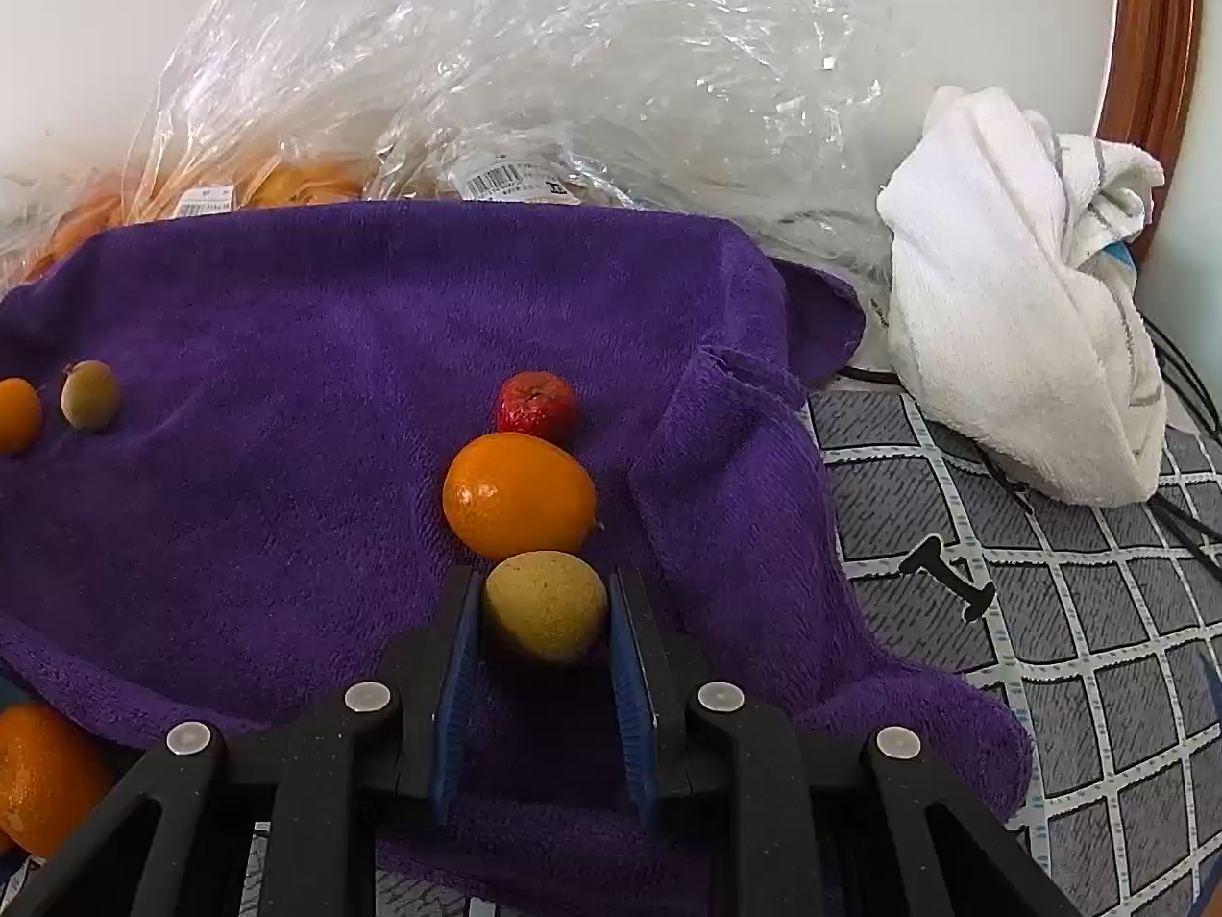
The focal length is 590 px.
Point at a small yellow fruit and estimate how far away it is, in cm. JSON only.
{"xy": [545, 604], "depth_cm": 10.6}
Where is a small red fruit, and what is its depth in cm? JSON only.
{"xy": [537, 406], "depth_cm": 16.1}
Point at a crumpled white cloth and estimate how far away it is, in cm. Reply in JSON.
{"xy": [1023, 299], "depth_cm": 13.7}
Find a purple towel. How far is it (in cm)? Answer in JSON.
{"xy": [303, 356], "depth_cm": 20.8}
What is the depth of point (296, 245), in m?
0.23
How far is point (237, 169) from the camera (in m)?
0.28
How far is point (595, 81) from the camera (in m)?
0.26
